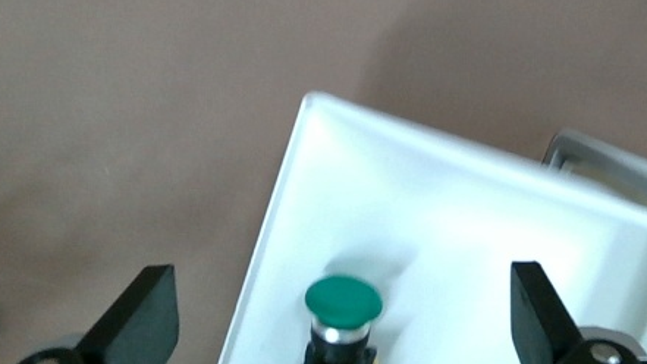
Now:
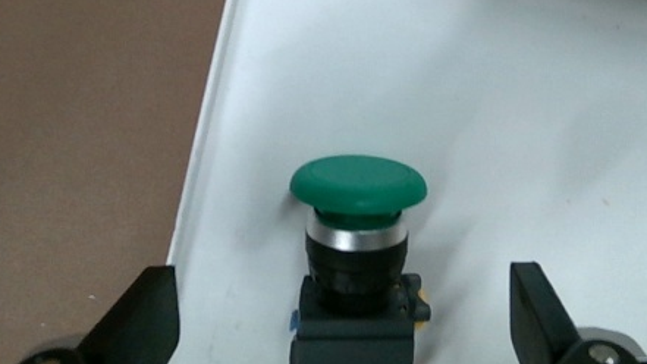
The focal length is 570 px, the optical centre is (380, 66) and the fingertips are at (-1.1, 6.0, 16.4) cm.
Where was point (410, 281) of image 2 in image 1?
[369, 352]
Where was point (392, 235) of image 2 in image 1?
[360, 332]
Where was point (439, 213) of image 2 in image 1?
[389, 314]
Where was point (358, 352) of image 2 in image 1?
out of view
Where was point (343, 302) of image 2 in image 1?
out of view
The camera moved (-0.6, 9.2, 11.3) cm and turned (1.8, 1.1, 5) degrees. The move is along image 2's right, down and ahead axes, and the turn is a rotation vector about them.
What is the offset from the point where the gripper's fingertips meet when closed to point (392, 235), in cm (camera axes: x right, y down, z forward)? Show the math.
Match in image 1: (360, 332)
Lens distortion: small
Without the rotation = (360, 332) rotated by (-1.8, -1.1, -5) degrees = (373, 355)
Disparity in y = 355 - 235 = 120 px
Pixels from centre = 355 - 66 = 289 px
Depth = (focal length * move down - pixels from centre * move ahead) / disparity = (570 * 9.2 - 289 * 11.3) / 120 = (5244 - 3265.7) / 120 = 1978.3 / 120 = 16.5 cm
Right of the camera = (x - centre x) * depth / focal length = (392 - 380) * 16.5 / 570 = 0.3 cm
Down from the camera = (y - centre y) * depth / focal length = (235 - 66) * 16.5 / 570 = 4.9 cm
From the fingertips = (right, down, depth) - fingertips = (0.3, 4.9, 16.5) - (-1.1, 6.0, 16.4) = (1.4, -1.1, 0.1) cm
Is that point where the fingertips would close? maybe
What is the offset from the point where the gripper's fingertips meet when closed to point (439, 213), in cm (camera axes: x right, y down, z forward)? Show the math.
Match in image 1: (389, 314)
Lens distortion: small
Without the rotation = (389, 314) rotated by (-1.8, -1.1, -5) degrees = (401, 334)
Disparity in y = 334 - 213 = 121 px
Pixels from centre = 334 - 66 = 268 px
Depth = (focal length * move down - pixels from centre * move ahead) / disparity = (570 * 9.2 - 268 * 11.3) / 121 = (5244 - 3028.4) / 121 = 2215.6 / 121 = 18.3 cm
Right of the camera = (x - centre x) * depth / focal length = (439 - 380) * 18.3 / 570 = 1.9 cm
Down from the camera = (y - centre y) * depth / focal length = (213 - 66) * 18.3 / 570 = 4.7 cm
From the fingertips = (right, down, depth) - fingertips = (1.9, 4.7, 18.3) - (-1.1, 6.0, 16.4) = (3.0, -1.3, 1.9) cm
Is that point where the fingertips would close? no
